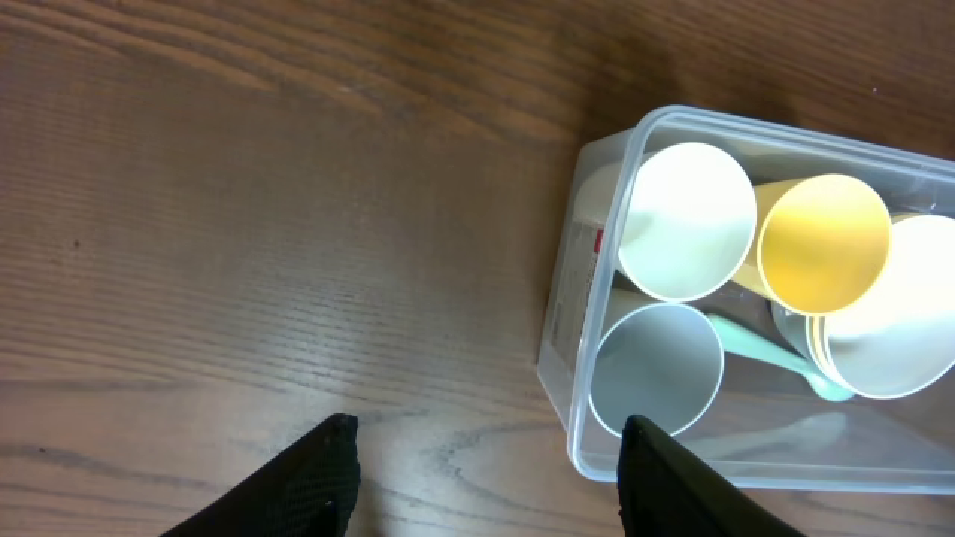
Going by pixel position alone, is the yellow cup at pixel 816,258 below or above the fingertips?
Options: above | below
above
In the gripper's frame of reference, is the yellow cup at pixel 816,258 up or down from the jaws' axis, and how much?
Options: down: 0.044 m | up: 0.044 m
down: 0.044 m
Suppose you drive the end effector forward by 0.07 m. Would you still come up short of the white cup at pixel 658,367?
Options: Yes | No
Yes
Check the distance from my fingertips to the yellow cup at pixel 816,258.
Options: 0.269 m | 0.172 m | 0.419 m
0.269 m
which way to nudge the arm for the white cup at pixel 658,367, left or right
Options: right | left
right
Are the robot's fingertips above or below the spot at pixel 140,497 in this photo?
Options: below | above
above
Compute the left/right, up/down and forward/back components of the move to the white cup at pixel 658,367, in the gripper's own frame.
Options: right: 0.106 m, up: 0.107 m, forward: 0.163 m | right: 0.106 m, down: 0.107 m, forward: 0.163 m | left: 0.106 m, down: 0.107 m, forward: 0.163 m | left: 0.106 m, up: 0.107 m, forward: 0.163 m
right: 0.106 m, down: 0.107 m, forward: 0.163 m
